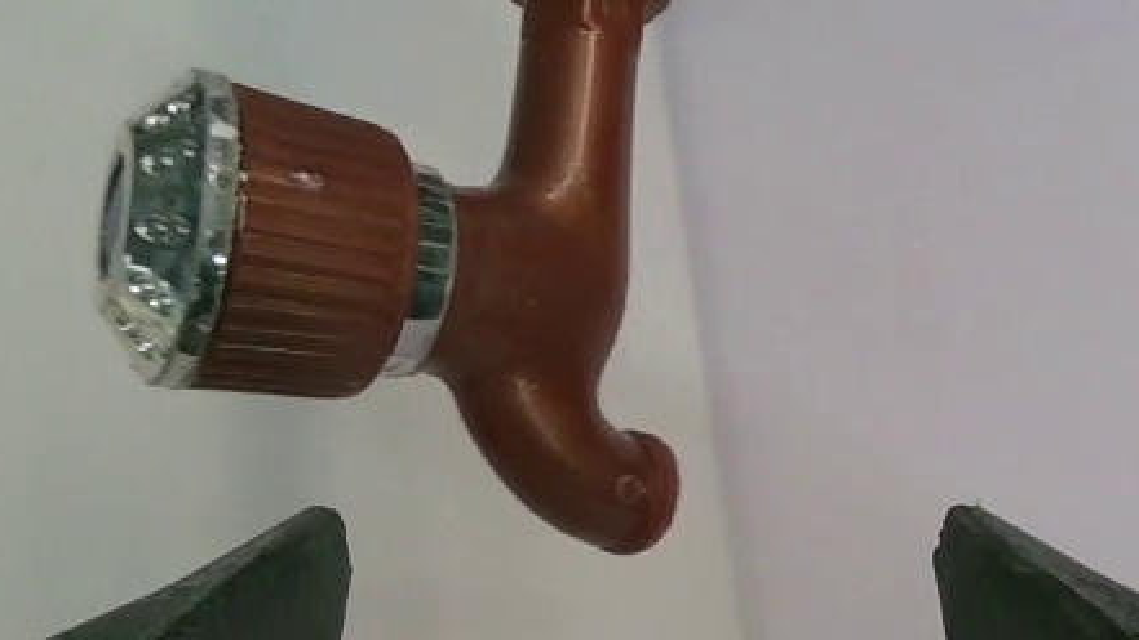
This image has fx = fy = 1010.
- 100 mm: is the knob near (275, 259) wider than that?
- no
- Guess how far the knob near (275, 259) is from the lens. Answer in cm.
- 12.1 cm
